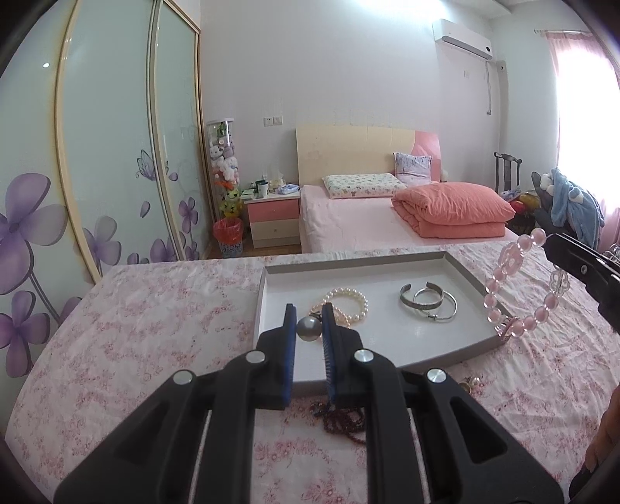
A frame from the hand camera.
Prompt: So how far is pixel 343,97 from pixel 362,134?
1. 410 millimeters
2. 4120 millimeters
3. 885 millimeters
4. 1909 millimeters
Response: 1. 410 millimeters

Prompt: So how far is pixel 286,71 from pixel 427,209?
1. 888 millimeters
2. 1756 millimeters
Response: 2. 1756 millimeters

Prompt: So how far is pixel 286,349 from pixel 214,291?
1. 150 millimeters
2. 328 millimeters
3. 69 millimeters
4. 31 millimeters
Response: 2. 328 millimeters

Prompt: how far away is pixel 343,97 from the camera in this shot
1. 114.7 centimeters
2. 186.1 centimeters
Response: 2. 186.1 centimeters

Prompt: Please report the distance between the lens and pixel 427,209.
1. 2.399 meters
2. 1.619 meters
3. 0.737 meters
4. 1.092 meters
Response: 4. 1.092 meters

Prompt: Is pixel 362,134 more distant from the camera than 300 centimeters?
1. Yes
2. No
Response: 2. No

